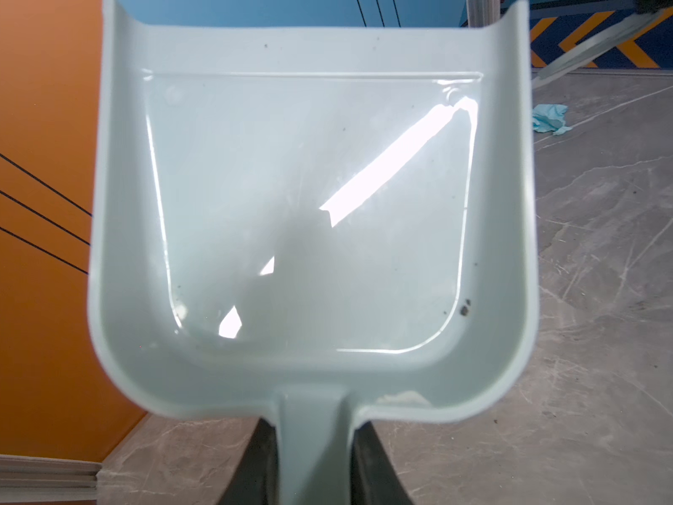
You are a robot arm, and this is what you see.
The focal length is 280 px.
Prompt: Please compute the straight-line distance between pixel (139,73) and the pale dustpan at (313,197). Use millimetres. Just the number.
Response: 71

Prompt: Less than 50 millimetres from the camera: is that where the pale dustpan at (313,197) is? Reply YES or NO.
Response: NO

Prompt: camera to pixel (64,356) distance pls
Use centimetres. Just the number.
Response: 42.8

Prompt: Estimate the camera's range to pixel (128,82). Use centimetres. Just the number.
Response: 8.9

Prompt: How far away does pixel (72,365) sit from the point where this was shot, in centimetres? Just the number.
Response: 44.2

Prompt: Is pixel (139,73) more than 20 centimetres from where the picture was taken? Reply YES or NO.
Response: NO

